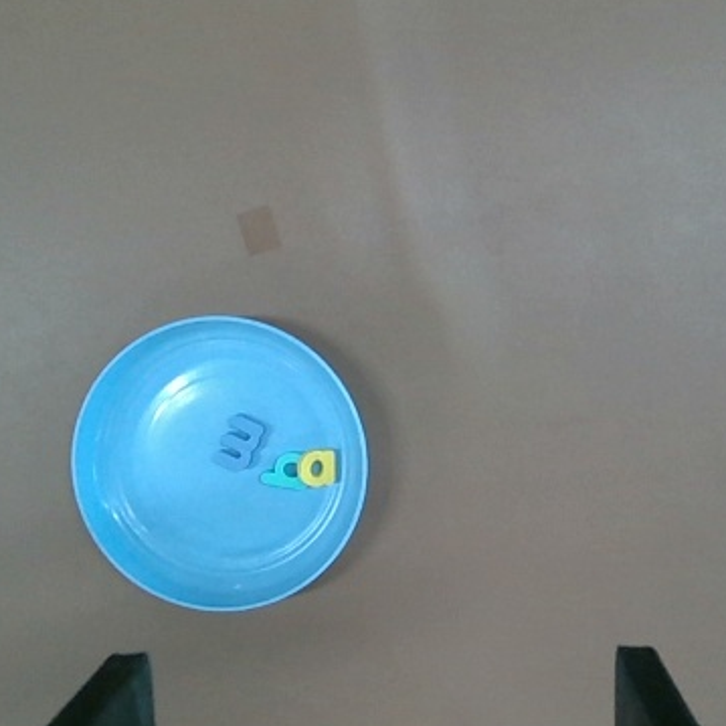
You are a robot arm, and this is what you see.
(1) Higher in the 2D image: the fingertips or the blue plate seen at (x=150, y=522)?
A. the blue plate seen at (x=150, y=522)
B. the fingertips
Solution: A.
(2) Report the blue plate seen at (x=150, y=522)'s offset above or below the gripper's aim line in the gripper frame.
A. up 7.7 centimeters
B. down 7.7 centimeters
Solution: B.
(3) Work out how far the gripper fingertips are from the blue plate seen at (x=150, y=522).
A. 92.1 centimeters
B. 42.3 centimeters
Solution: B.
